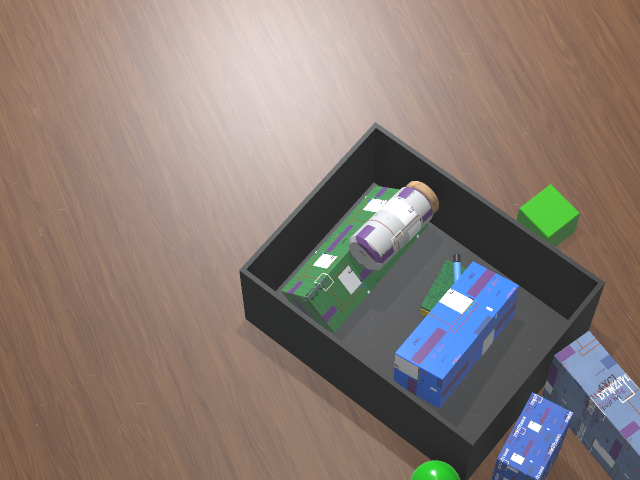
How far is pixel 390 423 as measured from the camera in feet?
7.686

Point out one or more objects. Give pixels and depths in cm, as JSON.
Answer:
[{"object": "box", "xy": [455, 334], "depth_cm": 228.0}]

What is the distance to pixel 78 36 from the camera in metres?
2.654

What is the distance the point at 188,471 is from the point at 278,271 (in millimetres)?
314

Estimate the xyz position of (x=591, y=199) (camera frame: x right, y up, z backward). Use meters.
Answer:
(0.410, 0.061, -2.518)

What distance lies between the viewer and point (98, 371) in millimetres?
2405

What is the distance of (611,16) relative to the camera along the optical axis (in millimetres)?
2660

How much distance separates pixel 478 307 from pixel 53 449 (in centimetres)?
63.1

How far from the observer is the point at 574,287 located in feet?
7.653

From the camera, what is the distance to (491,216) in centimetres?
234.2

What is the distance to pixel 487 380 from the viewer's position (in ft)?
7.840

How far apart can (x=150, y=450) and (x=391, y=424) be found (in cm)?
34.2

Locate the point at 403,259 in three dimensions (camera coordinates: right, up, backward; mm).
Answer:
(124, -29, -2474)

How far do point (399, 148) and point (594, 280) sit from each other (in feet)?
1.106

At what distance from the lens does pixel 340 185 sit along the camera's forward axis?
240.6cm

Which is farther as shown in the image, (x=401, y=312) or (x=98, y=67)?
(x=98, y=67)

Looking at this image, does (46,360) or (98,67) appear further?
(98,67)

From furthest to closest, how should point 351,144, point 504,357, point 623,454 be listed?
point 351,144 → point 504,357 → point 623,454
